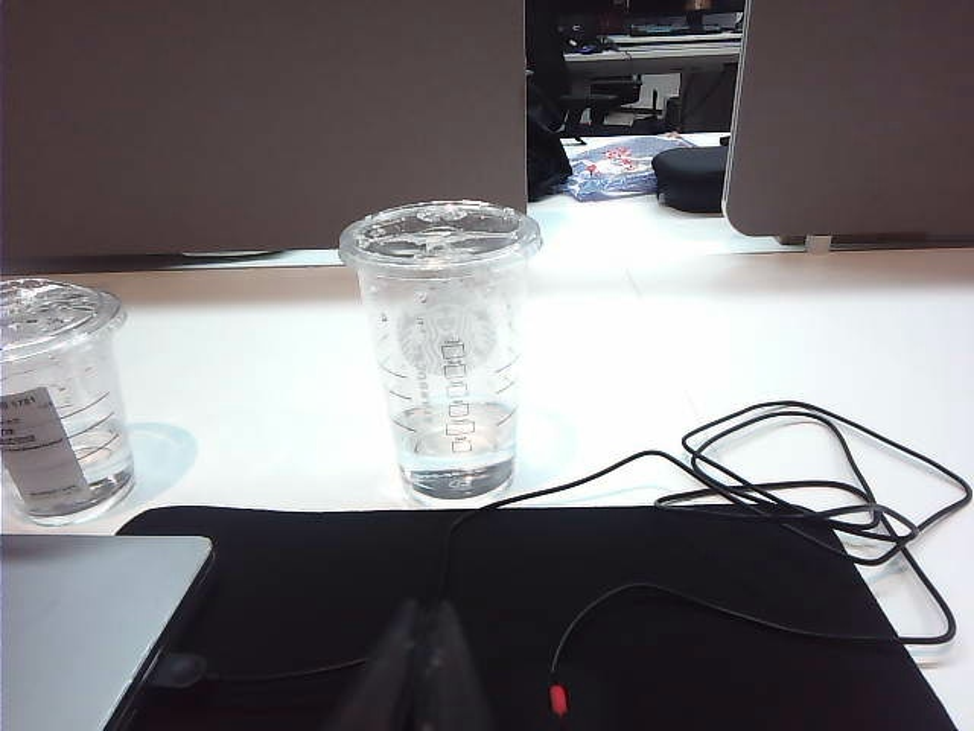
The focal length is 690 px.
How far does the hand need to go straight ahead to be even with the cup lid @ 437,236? approx. 23.9 centimeters
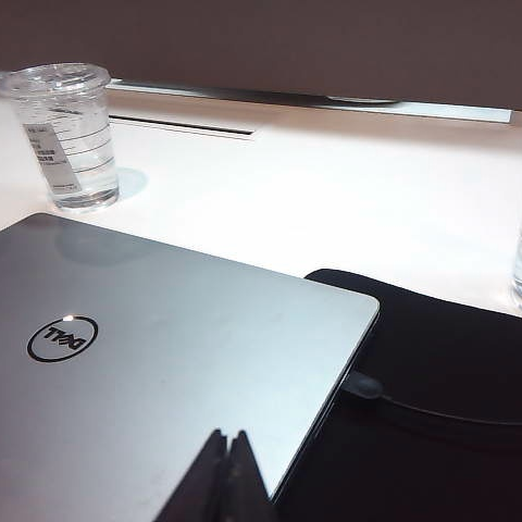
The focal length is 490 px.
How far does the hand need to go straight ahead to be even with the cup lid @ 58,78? approx. 39.0 centimeters
